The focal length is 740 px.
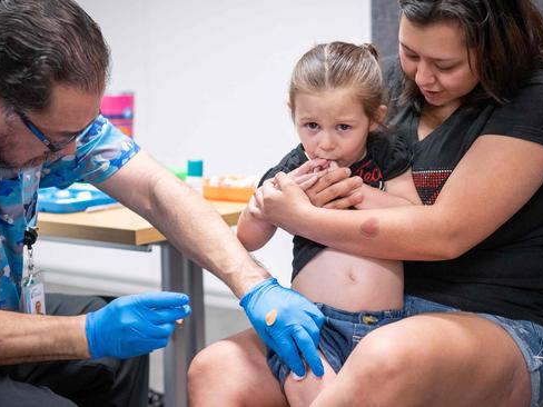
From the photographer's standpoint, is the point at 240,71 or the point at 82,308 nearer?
the point at 82,308

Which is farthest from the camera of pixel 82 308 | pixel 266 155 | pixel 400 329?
pixel 266 155

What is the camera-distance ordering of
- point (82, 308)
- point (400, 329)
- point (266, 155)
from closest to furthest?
1. point (400, 329)
2. point (82, 308)
3. point (266, 155)

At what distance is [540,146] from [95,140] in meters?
0.85

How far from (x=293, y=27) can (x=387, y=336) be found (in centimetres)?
231

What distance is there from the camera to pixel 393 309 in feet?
3.95

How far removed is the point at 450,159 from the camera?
125cm

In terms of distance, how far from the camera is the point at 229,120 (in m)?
3.39

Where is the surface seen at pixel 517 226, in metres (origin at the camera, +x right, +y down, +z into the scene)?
(0.41, 0.04, 1.22)

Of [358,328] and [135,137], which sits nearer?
[358,328]

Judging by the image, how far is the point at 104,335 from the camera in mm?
1203

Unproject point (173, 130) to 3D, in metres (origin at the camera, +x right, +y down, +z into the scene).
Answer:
(-0.47, -0.35, 3.56)

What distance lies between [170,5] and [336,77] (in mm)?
2391

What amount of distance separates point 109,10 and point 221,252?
2.57m

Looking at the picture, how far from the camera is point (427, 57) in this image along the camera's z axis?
4.02ft

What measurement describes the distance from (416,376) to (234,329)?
2.25 m

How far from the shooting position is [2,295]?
53.7 inches

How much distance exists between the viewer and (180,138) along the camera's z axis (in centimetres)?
354

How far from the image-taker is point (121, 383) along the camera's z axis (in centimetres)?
160

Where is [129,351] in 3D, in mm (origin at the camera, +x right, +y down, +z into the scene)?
(-235, 247, 1245)

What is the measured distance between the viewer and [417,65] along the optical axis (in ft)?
4.15

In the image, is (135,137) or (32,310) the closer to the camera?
(32,310)
